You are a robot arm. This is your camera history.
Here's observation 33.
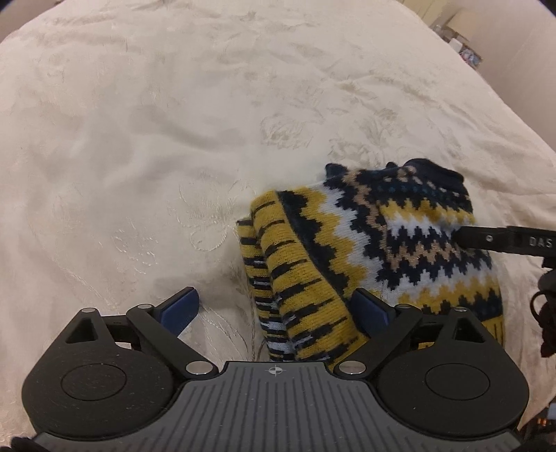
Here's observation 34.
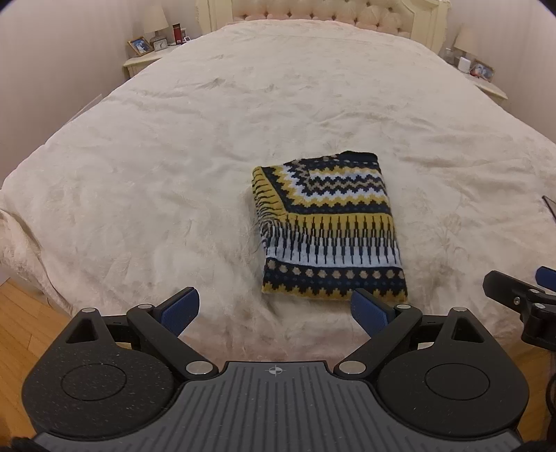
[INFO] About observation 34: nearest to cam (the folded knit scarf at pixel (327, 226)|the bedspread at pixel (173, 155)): folded knit scarf
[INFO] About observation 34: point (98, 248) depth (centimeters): 36.6
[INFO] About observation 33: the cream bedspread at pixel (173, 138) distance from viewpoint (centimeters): 17.7
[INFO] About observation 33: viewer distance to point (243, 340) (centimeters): 14.1
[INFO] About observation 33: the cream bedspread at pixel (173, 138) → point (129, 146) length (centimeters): 3.5
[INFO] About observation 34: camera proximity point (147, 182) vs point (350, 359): point (350, 359)
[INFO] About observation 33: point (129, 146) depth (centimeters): 16.6
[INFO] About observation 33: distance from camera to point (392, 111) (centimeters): 25.6
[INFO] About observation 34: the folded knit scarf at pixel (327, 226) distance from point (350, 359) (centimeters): 29.8
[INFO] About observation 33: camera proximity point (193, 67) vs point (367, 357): point (367, 357)
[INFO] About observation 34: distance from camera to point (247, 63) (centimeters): 65.9
